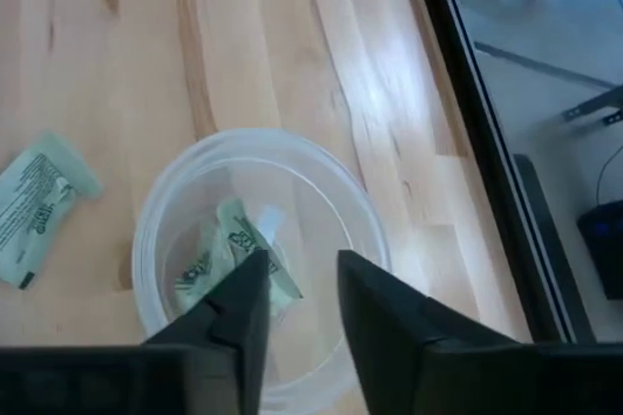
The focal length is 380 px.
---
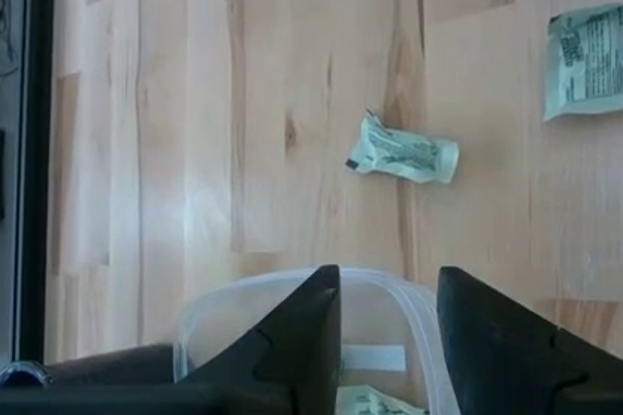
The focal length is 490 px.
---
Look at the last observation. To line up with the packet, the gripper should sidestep right.
